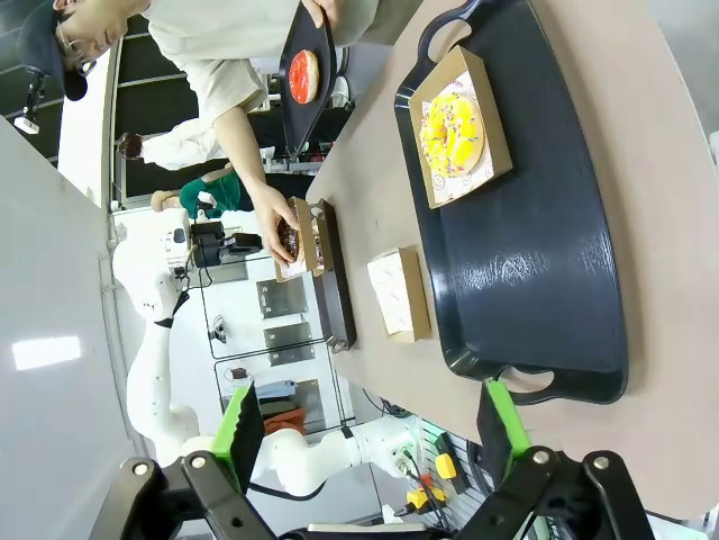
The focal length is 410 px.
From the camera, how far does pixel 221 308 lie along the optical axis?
419.7 centimetres

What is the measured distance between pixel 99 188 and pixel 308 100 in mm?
4123

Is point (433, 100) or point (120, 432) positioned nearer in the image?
point (433, 100)

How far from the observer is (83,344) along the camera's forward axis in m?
2.940

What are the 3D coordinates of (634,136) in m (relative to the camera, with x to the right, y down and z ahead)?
(0.198, -0.103, 0.238)

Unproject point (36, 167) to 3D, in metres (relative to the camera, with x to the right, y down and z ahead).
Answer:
(-2.489, -0.861, 2.354)

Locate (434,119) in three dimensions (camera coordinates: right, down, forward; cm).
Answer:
(8.2, -17.8, 42.9)

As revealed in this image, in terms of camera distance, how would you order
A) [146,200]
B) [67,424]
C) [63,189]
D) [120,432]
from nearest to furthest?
[67,424]
[63,189]
[120,432]
[146,200]

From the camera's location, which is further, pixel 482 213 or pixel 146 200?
pixel 146 200

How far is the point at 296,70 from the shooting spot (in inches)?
25.83

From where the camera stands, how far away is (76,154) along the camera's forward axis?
363.7 cm

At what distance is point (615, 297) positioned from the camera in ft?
0.918

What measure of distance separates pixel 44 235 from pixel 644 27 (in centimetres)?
346.2

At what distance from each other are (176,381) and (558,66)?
4.367 m

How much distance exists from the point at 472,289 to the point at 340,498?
171.21 inches

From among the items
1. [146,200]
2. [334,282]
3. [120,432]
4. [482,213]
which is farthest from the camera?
[146,200]

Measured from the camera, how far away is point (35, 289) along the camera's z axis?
2228 mm

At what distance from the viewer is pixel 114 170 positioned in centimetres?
411.4

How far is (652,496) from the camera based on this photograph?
243 millimetres

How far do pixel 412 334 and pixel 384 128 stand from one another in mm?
337

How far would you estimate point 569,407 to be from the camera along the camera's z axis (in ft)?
1.128

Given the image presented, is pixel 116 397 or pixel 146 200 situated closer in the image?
pixel 116 397

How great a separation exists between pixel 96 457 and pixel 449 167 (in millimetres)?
3445
